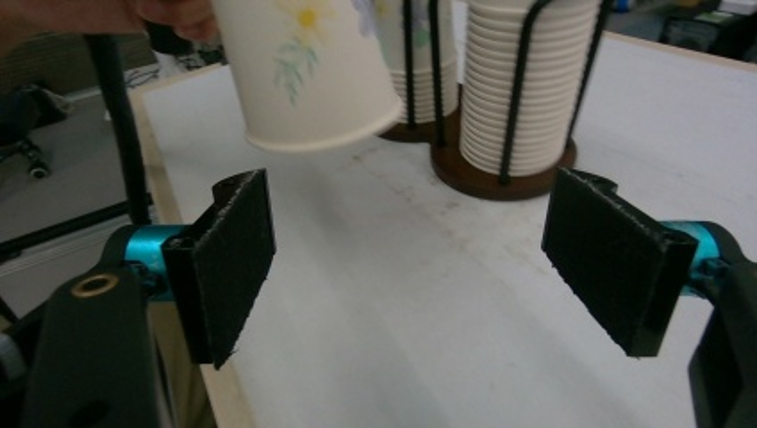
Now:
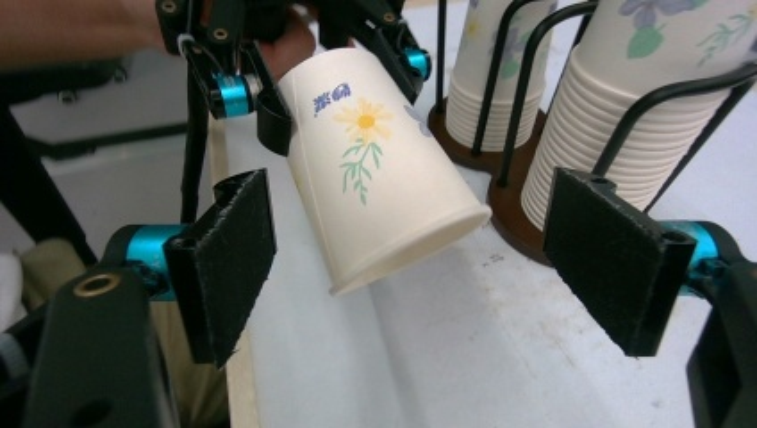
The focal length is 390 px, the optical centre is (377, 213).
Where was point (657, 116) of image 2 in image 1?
[547, 25]
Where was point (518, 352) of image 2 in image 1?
[492, 275]
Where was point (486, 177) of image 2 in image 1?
[425, 145]
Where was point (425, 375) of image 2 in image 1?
[410, 316]
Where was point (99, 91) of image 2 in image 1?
[21, 194]
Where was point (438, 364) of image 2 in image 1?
[419, 304]
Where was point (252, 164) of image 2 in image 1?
[197, 183]
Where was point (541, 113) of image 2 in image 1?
[462, 87]
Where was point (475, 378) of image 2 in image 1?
[458, 307]
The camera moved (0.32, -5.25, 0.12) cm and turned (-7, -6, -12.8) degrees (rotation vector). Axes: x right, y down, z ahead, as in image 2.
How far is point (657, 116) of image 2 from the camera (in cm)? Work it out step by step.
Match in image 1: (547, 25)
Lens distortion: small
Without the rotation = (547, 25) rotated by (7, 6, 12.8) degrees = (661, 3)
Shift in y = 3 - 116 = -113 px
Pixels from centre = 3 - 213 = -210 px
Depth = (focal length × move down - pixels from centre × move ahead) / shift = (390 × (-5.25) - (-210) × 0.12) / (-113) = (-2047.5 - (-25.2)) / (-113) = -2022.3 / (-113) = 17.9 cm
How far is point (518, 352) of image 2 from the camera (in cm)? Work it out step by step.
Match in image 1: (492, 275)
Lens distortion: small
Without the rotation = (492, 275) rotated by (7, 6, 12.8) degrees = (524, 257)
Shift in y = 257 - 352 = -95 px
Pixels from centre = 257 - 213 = 44 px
Depth = (focal length × move down - pixels from centre × move ahead) / shift = (390 × (-5.25) - 44 × 0.12) / (-95) = (-2047.5 - 5.28) / (-95) = -2052.78 / (-95) = 21.6 cm
